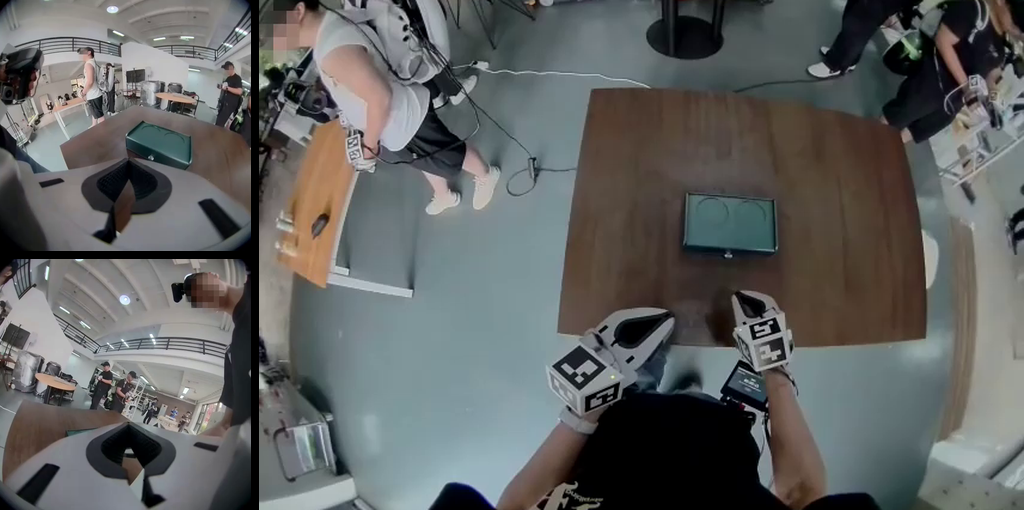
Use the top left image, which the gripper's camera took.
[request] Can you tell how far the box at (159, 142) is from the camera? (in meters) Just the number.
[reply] 0.245
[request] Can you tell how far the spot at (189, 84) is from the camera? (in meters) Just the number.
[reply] 3.796
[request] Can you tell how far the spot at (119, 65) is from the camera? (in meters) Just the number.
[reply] 4.529
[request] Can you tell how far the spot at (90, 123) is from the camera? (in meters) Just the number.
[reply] 2.200
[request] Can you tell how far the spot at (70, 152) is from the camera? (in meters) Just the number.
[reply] 0.317
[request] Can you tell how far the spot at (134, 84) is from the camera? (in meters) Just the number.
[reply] 3.940
